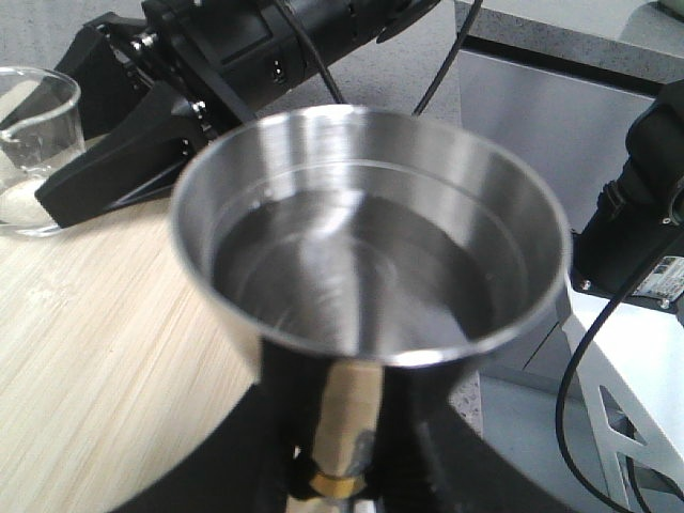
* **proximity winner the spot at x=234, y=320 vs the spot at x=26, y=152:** The spot at x=234, y=320.
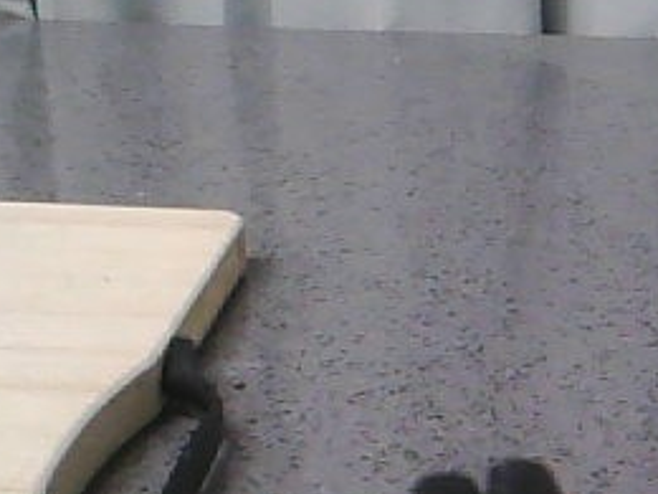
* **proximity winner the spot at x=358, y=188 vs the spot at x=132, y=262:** The spot at x=132, y=262.
